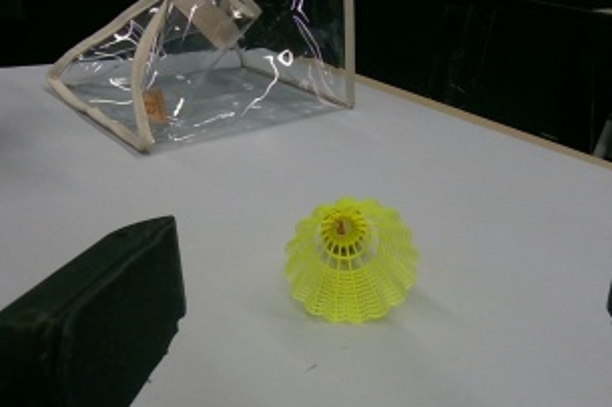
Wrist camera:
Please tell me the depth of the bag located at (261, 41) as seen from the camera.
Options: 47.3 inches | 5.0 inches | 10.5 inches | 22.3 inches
22.3 inches
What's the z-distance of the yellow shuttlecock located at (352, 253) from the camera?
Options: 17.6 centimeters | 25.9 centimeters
25.9 centimeters
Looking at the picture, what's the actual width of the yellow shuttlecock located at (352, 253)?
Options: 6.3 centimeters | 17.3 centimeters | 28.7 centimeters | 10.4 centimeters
6.3 centimeters
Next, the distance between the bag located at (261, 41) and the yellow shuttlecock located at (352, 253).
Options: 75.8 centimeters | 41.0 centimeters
41.0 centimeters
